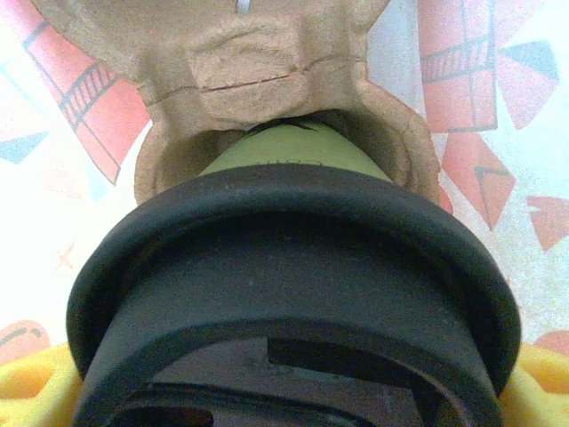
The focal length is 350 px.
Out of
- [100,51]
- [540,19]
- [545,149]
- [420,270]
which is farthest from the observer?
[545,149]

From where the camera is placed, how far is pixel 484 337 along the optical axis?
0.071 meters

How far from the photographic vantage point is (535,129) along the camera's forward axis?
15.2 cm

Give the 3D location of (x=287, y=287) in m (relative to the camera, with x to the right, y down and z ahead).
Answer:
(0.001, 0.010, 0.050)

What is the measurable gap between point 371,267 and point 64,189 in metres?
0.176

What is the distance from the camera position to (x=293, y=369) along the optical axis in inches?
2.58

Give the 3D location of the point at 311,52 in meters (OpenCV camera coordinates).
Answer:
(0.010, -0.051, 0.108)

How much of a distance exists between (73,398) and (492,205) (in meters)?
0.184

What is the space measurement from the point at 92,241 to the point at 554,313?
27.5cm

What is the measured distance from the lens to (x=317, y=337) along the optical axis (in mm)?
48

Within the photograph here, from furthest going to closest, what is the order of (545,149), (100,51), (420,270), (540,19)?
(545,149)
(540,19)
(100,51)
(420,270)

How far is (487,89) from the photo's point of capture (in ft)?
0.473

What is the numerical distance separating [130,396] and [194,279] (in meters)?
0.025

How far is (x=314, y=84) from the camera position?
11.4 centimetres

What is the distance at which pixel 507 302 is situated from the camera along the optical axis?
0.064m

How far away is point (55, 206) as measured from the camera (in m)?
0.184

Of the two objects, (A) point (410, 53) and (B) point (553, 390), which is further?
(A) point (410, 53)

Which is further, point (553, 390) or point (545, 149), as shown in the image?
point (545, 149)

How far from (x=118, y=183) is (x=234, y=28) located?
105mm

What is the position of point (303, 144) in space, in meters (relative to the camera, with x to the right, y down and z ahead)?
(0.006, -0.019, 0.097)

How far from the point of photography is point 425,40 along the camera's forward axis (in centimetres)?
13.6

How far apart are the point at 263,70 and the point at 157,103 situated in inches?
1.45

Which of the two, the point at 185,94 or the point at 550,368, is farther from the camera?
the point at 185,94
